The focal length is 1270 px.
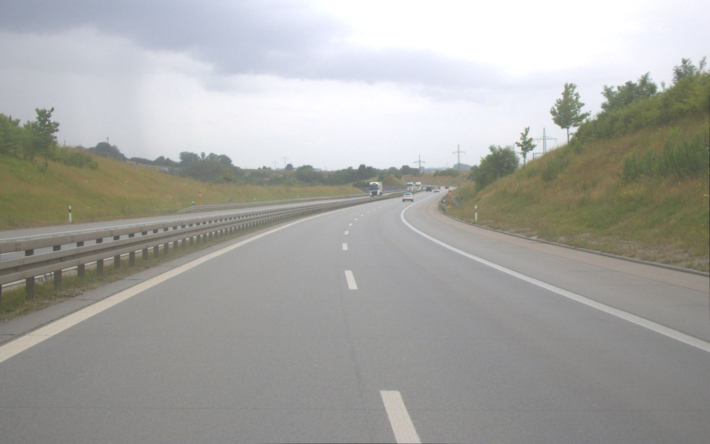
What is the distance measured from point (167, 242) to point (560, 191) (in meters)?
50.3

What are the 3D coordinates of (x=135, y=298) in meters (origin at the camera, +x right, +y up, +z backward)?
(-3.26, -1.20, -18.98)

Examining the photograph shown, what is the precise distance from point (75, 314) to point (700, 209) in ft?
94.7

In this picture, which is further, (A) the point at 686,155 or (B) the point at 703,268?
(A) the point at 686,155

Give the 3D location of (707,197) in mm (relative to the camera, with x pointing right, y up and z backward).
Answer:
(11802, 682, -42127)

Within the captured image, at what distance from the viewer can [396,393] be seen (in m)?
10.0

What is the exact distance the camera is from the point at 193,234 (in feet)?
120

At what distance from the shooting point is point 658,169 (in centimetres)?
5518

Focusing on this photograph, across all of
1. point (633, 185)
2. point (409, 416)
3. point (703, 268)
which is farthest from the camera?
point (633, 185)

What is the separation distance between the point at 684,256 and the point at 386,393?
77.9ft

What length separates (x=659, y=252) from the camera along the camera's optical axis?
3496 centimetres

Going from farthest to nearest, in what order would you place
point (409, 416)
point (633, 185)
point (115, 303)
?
point (633, 185), point (115, 303), point (409, 416)

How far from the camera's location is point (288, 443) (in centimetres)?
791

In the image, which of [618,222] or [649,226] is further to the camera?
[618,222]

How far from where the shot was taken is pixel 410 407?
31.1ft

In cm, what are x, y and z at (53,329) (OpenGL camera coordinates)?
(-341, -127, -1445)

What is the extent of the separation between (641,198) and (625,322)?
1395 inches

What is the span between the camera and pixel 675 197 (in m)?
45.7

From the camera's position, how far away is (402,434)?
826 cm

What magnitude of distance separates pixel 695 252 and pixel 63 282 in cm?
1774

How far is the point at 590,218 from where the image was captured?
53883 mm

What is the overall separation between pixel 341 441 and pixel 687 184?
4132 cm

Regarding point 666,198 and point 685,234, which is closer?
point 685,234
